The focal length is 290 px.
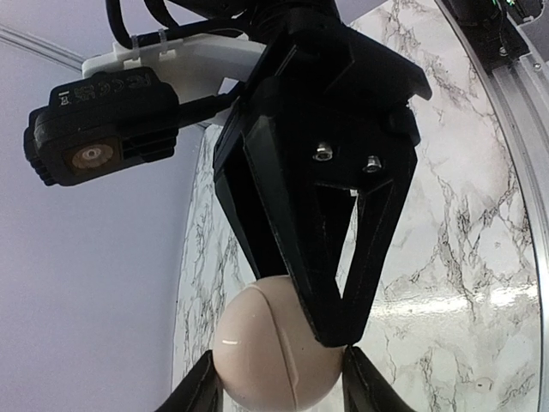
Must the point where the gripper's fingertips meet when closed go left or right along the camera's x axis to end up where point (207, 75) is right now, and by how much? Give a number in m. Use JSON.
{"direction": "left", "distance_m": 0.029}

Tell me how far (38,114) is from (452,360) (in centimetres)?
33.6

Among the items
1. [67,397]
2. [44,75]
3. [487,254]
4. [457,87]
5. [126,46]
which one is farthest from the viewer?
[44,75]

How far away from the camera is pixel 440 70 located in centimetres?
31.3

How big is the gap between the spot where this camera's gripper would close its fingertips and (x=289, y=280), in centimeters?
3.1

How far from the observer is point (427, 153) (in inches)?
12.02

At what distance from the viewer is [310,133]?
86 millimetres

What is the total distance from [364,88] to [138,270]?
2.299ft

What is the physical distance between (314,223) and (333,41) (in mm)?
57

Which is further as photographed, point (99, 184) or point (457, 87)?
point (99, 184)

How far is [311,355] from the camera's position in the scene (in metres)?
0.085

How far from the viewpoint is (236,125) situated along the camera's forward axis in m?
0.110

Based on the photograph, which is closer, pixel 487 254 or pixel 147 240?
pixel 487 254

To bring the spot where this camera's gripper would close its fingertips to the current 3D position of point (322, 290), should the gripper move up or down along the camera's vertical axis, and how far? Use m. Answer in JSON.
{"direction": "up", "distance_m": 0.029}

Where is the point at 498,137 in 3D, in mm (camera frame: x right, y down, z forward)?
(233, -79, 241)

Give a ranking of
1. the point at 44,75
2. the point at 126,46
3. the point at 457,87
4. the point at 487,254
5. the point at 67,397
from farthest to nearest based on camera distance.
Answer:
the point at 44,75
the point at 67,397
the point at 457,87
the point at 487,254
the point at 126,46

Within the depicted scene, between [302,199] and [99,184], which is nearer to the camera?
[302,199]

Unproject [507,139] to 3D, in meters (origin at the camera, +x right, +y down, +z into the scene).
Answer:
(0.240, -0.076, 0.234)

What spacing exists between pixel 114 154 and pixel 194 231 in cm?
62.5

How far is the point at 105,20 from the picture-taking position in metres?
0.505

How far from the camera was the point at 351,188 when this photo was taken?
10.6cm

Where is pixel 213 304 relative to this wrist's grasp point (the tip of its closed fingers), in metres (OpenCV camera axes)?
(-0.133, 0.129, 0.450)

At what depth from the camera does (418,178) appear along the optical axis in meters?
0.308

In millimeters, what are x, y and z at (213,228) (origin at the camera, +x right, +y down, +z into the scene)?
(-147, 37, 626)

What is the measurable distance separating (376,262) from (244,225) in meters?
0.053

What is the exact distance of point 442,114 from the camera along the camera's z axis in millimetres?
300

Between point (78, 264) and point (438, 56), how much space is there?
0.792m
